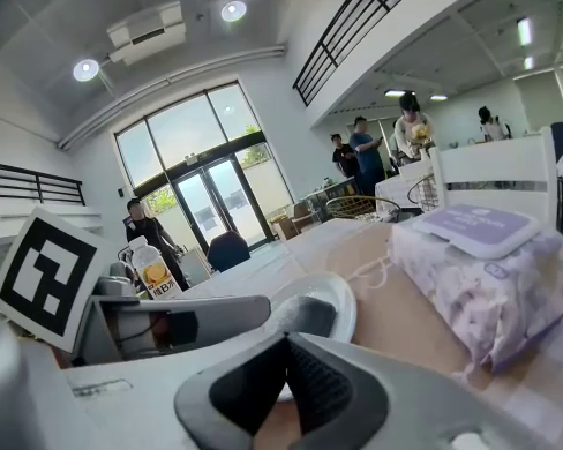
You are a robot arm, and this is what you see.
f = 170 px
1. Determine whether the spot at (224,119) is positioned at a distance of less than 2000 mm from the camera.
No
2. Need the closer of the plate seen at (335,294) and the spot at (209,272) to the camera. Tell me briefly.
The closer one is the plate seen at (335,294).
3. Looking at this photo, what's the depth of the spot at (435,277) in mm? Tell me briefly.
Roughly 102 mm.
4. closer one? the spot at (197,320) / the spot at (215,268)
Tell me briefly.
Looks like the spot at (197,320).
